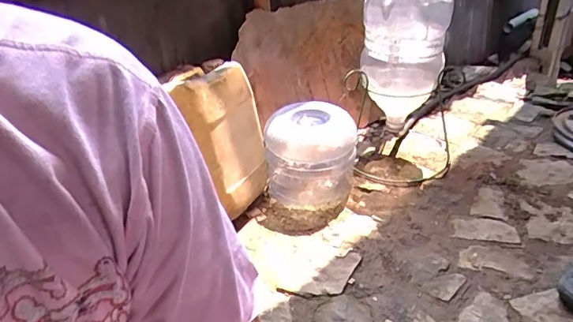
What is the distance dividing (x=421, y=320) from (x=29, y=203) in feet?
3.10

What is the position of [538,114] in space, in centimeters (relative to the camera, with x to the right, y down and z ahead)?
(89.2, -16.6, 162.5)

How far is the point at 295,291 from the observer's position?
42.48 inches

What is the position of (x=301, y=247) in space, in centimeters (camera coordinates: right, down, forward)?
(3.8, 22.4, 119.3)

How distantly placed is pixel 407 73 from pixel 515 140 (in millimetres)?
519

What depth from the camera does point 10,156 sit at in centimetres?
20.8

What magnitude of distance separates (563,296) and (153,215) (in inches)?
40.46

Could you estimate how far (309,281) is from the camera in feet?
3.63

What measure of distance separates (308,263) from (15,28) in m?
0.99

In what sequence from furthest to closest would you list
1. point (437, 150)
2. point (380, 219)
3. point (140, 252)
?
1. point (437, 150)
2. point (380, 219)
3. point (140, 252)

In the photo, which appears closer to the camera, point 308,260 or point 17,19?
point 17,19

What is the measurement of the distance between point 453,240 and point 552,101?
864mm

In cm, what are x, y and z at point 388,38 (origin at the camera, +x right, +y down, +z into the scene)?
(26.2, -31.5, 117.8)

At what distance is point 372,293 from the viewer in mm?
1082

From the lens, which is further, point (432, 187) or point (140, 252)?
point (432, 187)

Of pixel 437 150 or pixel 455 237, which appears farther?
pixel 437 150

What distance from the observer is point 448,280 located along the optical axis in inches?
42.77

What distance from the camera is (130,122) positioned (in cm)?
24.6

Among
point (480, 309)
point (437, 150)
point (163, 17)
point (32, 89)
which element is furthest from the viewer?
point (437, 150)

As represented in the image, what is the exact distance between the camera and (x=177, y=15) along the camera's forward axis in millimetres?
1118

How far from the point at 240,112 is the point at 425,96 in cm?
50.6

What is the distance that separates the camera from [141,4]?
3.579 feet

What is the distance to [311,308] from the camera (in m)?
1.03
